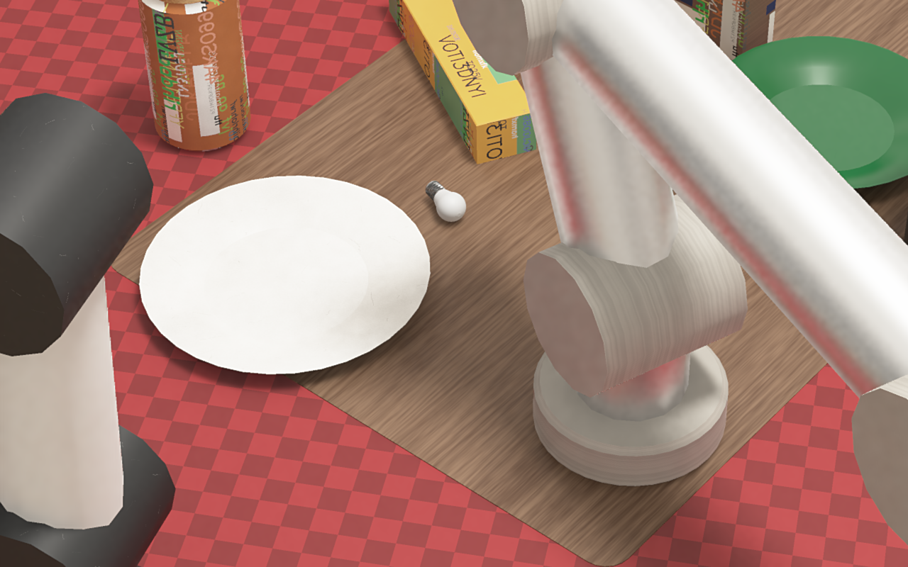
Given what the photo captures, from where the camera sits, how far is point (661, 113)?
128.8cm

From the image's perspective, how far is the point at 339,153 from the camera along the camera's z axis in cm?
172.5

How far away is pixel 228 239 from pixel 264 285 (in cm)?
5.4

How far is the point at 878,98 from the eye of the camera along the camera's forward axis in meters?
1.750

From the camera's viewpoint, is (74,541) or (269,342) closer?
(74,541)

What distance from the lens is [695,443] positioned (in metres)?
1.474

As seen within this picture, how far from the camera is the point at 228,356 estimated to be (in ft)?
5.112

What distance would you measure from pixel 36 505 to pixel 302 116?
0.573 metres

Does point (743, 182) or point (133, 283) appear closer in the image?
point (743, 182)

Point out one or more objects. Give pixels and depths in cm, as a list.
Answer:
- bulb (446, 202): 165.6 cm

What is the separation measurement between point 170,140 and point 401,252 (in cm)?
21.0

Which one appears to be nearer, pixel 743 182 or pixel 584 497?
pixel 743 182

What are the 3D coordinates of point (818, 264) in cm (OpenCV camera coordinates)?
(18.5, -1.0, 122.0)

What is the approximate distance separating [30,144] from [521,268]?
56.5 cm

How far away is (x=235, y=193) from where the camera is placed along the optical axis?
167.5 cm

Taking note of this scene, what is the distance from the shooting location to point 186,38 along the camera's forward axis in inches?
65.12

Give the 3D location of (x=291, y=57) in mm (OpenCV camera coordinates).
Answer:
(-122, -170, 1809)

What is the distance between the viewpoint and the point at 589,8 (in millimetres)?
1324
